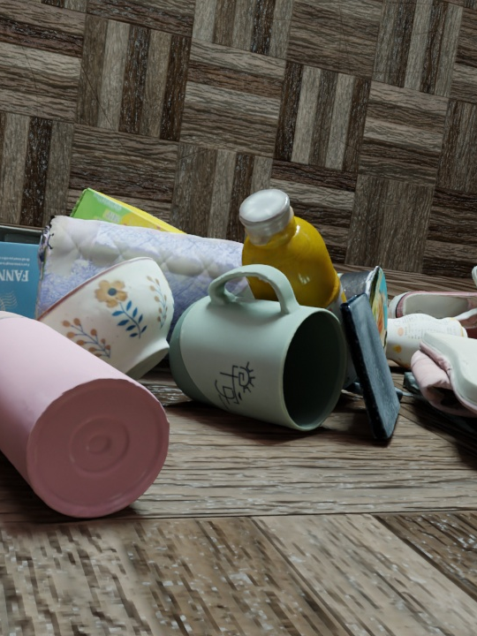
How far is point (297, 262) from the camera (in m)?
0.597
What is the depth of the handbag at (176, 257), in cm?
69.2
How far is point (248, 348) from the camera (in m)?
0.526
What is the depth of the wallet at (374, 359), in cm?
60.3
